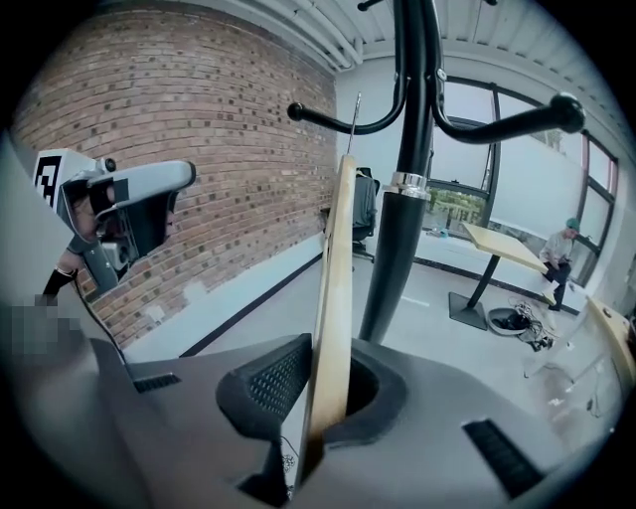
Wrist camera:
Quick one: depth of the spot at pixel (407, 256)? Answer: 6.0 inches
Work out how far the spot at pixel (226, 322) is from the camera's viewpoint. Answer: 41.2 inches
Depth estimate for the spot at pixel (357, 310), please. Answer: 49.6 inches
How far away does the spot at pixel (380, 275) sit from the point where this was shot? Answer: 7.0 inches
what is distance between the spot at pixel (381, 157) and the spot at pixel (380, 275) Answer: 80.5 inches
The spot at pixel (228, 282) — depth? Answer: 41.1 inches
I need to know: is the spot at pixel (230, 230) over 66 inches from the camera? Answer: no
